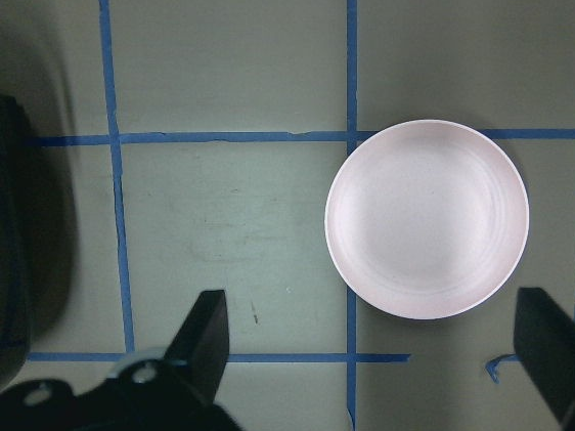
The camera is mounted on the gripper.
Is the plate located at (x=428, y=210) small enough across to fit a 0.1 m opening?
no
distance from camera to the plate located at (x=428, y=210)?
479 mm.
